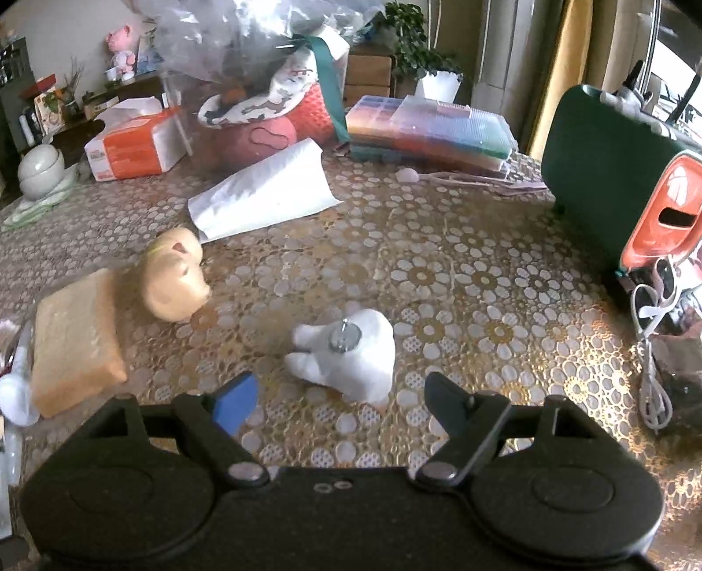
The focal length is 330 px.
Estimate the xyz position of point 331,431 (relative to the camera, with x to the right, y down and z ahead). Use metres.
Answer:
(-0.010, 0.075, 0.159)

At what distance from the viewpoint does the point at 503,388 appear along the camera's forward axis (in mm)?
175

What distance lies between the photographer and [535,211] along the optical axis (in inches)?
12.02

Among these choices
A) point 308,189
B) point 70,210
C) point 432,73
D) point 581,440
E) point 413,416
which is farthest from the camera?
point 432,73

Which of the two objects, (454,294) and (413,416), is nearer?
(413,416)

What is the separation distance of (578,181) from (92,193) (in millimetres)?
582

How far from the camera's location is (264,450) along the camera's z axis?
0.150 metres

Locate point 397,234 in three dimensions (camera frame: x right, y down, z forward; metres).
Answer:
(0.039, -0.042, 0.268)

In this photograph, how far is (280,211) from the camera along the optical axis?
0.274 metres

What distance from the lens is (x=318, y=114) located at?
0.305 m

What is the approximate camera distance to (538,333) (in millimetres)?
202

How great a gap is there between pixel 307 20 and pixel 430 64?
1240 mm

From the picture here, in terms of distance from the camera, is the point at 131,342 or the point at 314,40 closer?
the point at 131,342

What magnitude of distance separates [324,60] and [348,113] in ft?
0.396

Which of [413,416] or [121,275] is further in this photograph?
[121,275]

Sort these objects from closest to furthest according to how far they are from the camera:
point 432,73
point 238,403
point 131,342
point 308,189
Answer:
point 238,403, point 131,342, point 308,189, point 432,73

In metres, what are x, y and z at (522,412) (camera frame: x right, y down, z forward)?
(0.049, 0.035, 0.079)

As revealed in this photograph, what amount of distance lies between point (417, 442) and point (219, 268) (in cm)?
18.5

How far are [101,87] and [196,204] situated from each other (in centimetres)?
210.9

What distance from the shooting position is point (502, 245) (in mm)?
264

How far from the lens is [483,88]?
1230mm

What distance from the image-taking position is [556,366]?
0.604 feet

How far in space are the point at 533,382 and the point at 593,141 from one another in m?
0.216
